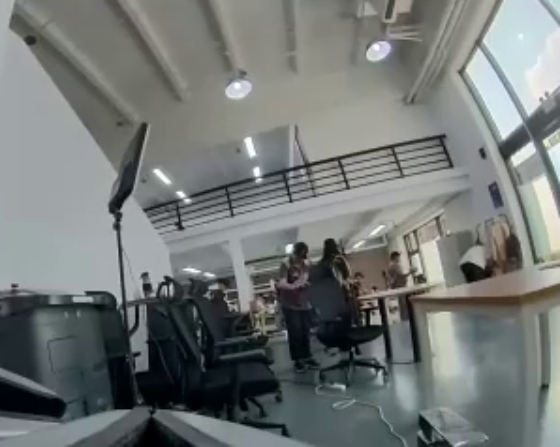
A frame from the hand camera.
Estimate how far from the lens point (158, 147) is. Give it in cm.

608.3 cm

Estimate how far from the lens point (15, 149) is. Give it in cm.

135.8 cm

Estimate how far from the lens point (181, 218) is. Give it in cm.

594.5 cm

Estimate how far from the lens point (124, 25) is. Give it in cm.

405.9 cm

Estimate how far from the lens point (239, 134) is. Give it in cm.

631.2 cm

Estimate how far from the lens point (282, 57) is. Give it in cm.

594.3 cm

